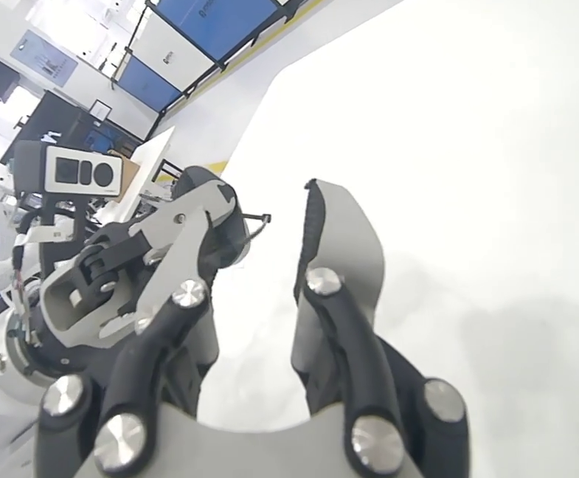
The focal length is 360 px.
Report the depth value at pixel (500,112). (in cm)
26.6 centimeters.

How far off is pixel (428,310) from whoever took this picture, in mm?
240 millimeters.

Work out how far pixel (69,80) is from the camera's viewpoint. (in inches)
172.7 inches.

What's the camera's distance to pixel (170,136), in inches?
59.5 inches.

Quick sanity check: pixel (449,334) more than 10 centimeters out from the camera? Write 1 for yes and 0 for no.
1

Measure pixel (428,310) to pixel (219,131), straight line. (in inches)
110.8 inches.

